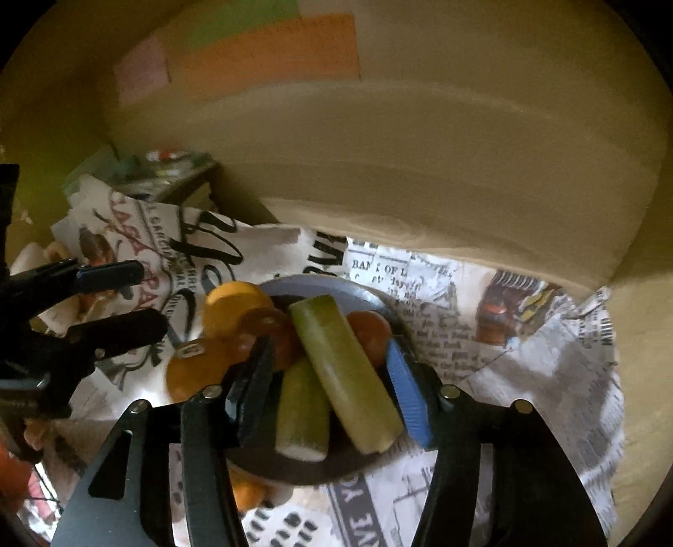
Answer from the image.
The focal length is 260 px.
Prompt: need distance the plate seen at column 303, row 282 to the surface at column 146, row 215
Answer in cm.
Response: 18.3

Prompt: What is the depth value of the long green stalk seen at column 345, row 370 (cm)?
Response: 15.0

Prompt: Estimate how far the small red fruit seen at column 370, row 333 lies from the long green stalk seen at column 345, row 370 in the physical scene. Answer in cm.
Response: 4.2

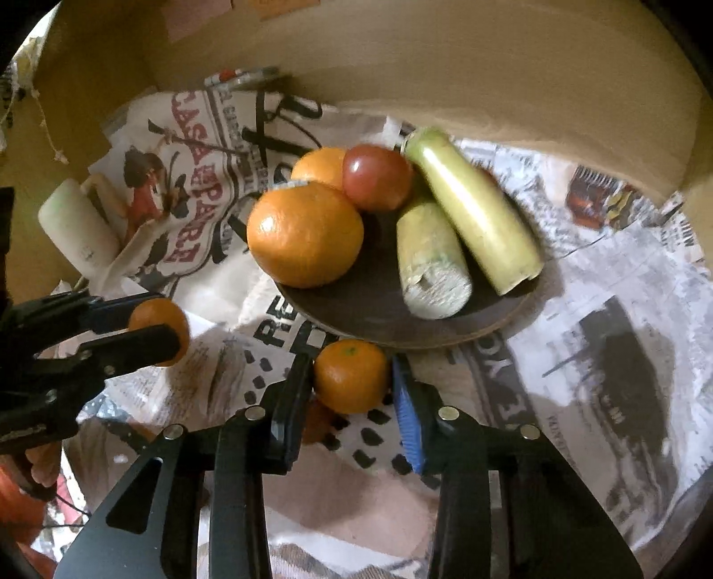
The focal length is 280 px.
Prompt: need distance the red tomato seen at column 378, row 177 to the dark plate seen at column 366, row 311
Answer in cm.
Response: 7.4

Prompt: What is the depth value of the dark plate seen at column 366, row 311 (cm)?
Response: 15.3

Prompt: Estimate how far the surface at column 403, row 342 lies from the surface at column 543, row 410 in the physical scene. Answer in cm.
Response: 8.8

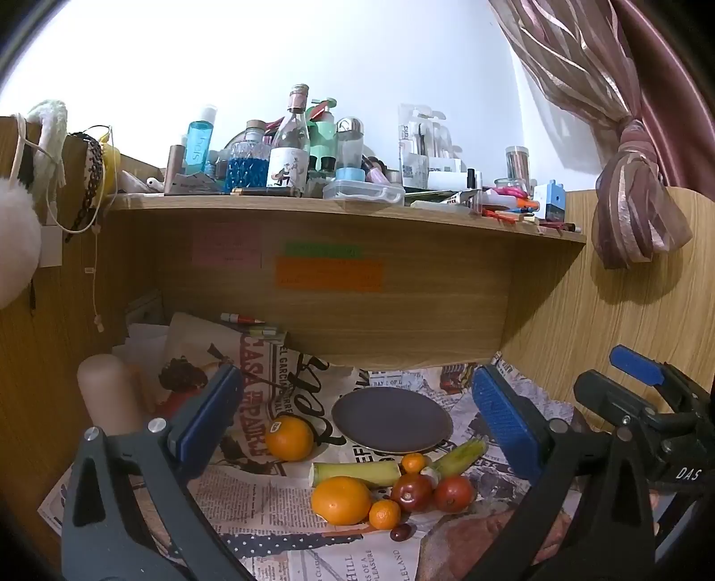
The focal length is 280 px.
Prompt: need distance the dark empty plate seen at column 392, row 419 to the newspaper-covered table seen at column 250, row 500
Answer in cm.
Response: 27.3

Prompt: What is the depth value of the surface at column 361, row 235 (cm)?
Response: 51.2

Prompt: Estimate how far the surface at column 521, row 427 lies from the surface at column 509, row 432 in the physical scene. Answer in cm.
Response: 0.8

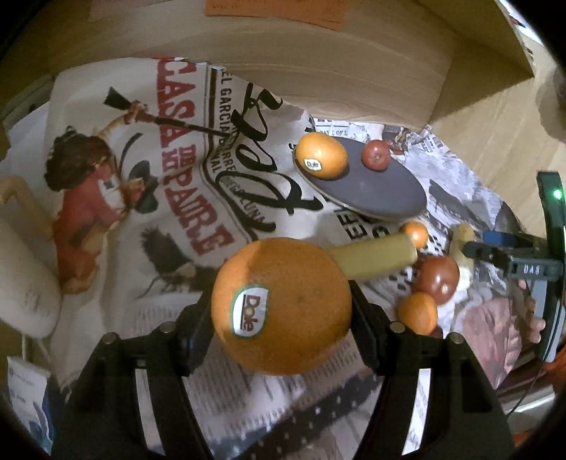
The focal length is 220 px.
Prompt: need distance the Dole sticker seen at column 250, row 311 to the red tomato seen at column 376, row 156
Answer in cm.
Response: 28.5

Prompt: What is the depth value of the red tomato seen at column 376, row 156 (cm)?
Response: 27.9

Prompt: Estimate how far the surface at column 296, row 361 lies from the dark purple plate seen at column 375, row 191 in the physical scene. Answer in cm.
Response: 24.7

